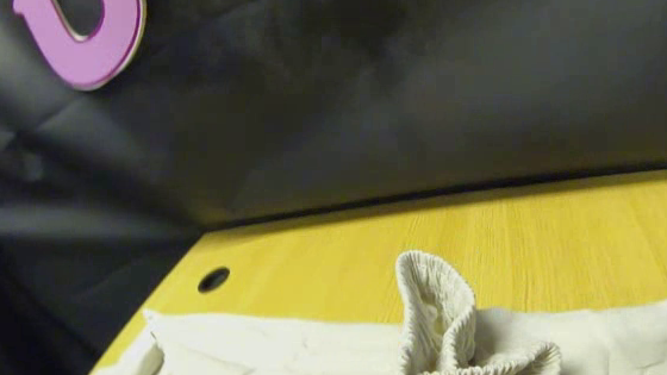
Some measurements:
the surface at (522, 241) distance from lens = 329 mm.
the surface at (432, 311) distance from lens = 170 mm.
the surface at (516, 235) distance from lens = 342 mm.
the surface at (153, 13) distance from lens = 359 mm.
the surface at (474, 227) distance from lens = 377 mm.
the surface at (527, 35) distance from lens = 302 mm.
